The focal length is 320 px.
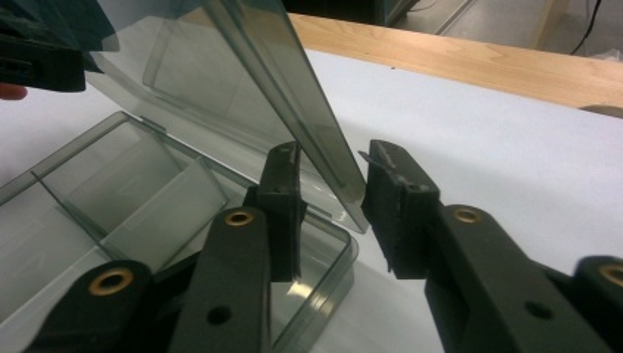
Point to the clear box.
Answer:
(110, 199)

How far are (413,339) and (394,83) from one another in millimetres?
188

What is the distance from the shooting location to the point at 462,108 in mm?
222

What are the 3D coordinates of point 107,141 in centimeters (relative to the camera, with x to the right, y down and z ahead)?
(-14.1, -2.4, 22.1)

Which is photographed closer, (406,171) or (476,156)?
(406,171)

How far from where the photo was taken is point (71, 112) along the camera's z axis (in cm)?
32.2

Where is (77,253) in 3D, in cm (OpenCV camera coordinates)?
(-13.9, 4.6, 18.8)

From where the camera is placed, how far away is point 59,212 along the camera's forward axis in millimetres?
171

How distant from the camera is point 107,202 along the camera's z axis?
0.190 metres

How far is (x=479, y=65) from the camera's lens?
28.6cm

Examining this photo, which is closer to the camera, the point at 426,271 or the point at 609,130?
the point at 426,271

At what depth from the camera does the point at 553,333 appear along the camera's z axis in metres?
0.044

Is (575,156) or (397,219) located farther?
(575,156)

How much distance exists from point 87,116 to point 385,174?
0.334 meters

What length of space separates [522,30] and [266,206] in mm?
1727

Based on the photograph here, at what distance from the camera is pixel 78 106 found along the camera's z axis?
0.327 meters

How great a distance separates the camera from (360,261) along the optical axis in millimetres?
164

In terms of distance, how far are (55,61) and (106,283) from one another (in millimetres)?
168
